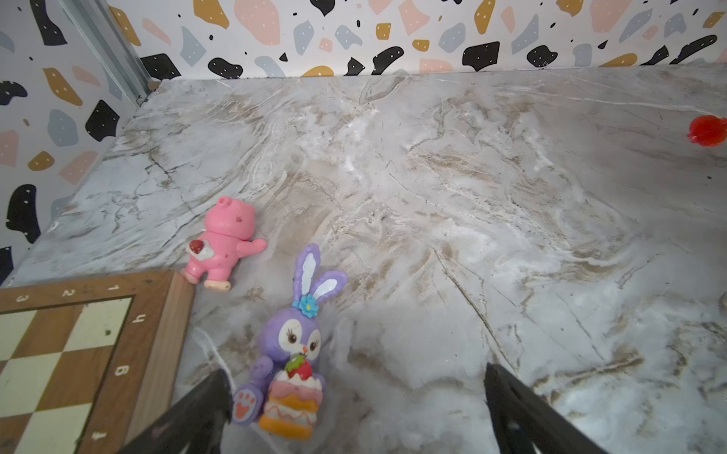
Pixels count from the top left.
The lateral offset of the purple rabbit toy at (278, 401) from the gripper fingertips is 4 cm to the left.
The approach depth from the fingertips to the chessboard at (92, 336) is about 4 cm.
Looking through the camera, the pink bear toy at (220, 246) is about 18 cm away.
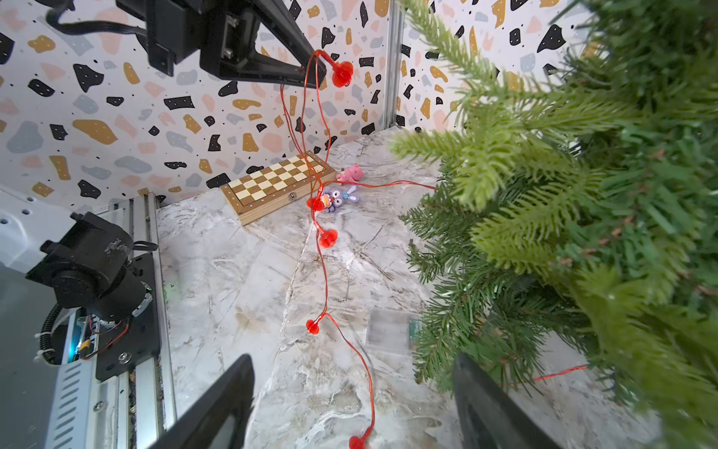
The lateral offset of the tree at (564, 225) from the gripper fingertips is 9 cm to the right.
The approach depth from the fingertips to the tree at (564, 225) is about 4 cm.
